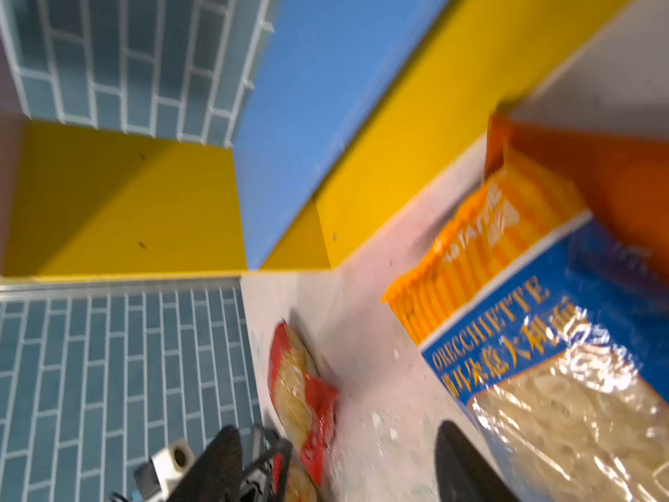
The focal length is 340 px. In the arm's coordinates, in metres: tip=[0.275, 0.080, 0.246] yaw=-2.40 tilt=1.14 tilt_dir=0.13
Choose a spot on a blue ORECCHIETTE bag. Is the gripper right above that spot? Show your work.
Blue ORECCHIETTE bag: pixel (598, 374)
Where the gripper would land: (592, 366)
Error right in the image ≈ 0.001 m
Error up in the image ≈ -0.004 m
Image right, in the arm's axes = (cos(yaw), sin(yaw)) = (cos(-2.40), sin(-2.40)) = (-0.737, -0.675)
Image up, in the arm's axes = (-sin(yaw), cos(yaw)) = (0.675, -0.737)
Move = error right × image right + error up × image up = 0.001 × (-0.737, -0.675) + (-0.004) × (0.675, -0.737) = (-0.003, 0.002) m
Goal = tip + move = (0.275, 0.080) + (-0.003, 0.002) = (0.272, 0.082) m
Distance to move = √((-0.003)² + 0.002²) = 0.004 m
Lined up (within 0.02 m)? 0.004 < 0.02, so yes
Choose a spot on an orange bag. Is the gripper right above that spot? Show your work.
Orange bag: pixel (655, 193)
Where the gripper would land: (592, 366)
Error right in the image ≈ 0.019 m
Error up in the image ≈ 0.083 m
Image right, in the arm's axes = (cos(yaw), sin(yaw)) = (cos(-2.40), sin(-2.40)) = (-0.737, -0.675)
Image up, in the arm's axes = (-sin(yaw), cos(yaw)) = (0.675, -0.737)
Move = error right × image right + error up × image up = 0.019 × (-0.737, -0.675) + 0.083 × (0.675, -0.737) = (0.042, -0.074) m
Goal = tip + move = (0.275, 0.080) + (0.042, -0.074) = (0.317, 0.006) m
Distance to move = √(0.042² + (-0.074)²) = 0.085 m
Lined up (within 0.02 m)? 0.085 ≥ 0.02, so no
